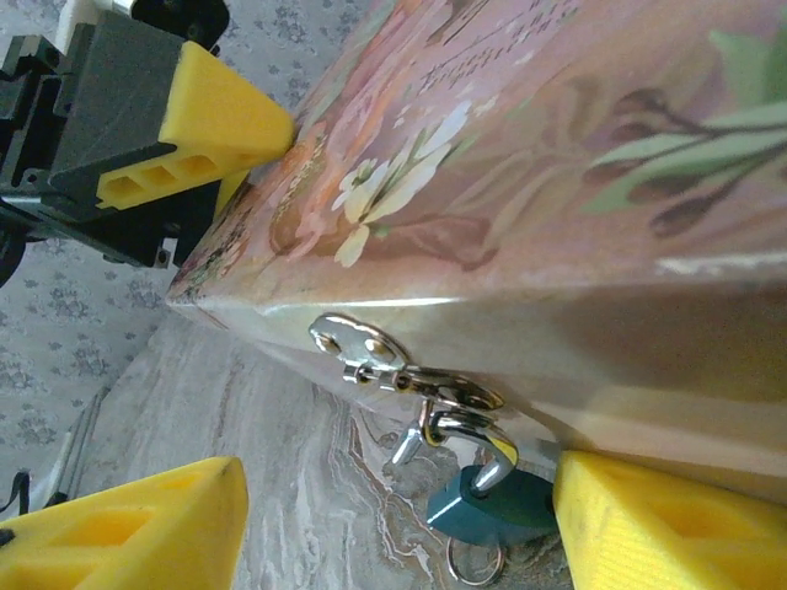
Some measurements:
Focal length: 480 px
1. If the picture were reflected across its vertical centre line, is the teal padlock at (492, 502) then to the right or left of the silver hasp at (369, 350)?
left
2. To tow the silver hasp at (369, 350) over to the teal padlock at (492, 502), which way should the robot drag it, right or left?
right
